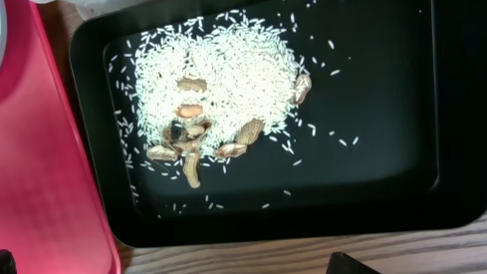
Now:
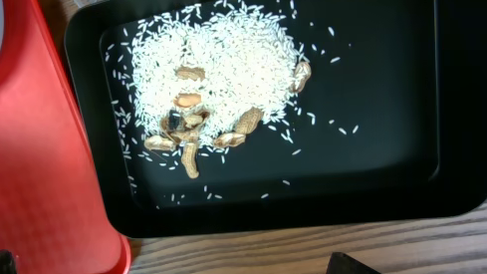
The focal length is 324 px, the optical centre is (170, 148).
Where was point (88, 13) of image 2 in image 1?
[92, 25]
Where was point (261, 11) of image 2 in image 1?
[262, 24]
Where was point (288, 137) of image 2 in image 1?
[289, 147]
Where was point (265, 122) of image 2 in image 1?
[266, 132]
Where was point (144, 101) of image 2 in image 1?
[147, 111]
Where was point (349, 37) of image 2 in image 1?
[348, 50]
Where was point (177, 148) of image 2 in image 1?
[179, 158]
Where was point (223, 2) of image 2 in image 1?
[225, 15]
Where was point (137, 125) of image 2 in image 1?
[140, 134]
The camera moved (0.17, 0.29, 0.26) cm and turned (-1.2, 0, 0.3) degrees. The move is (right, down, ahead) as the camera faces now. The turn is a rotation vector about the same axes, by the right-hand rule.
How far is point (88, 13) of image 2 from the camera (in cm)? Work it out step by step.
Match in image 1: (92, 25)
Lens distortion: small
Without the rotation = (92, 25) rotated by (1.2, 0, -0.3) degrees = (91, 18)
Shift in y = 18 - 13 = 5 px, too small to triangulate
Depth: about 24.0 cm
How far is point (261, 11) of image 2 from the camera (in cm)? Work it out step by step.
Match in image 1: (262, 24)
Lens distortion: small
Without the rotation = (262, 24) rotated by (1.2, 0, -0.3) degrees = (262, 16)
Shift in y = 16 - 11 = 5 px, too small to triangulate
Depth: about 24.1 cm
